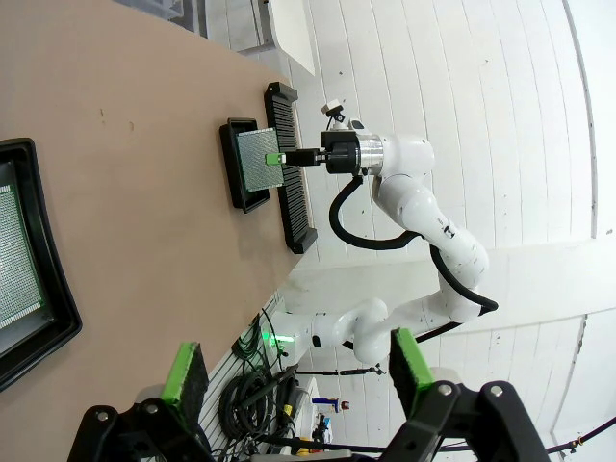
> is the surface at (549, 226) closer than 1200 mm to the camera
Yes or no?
no
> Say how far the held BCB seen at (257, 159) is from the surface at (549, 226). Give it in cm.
201.9 cm
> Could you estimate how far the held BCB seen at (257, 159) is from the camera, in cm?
67.9 cm
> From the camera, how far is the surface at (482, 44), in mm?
1735 mm
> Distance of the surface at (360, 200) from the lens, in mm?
2110 mm
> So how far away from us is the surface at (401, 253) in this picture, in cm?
210.5 cm
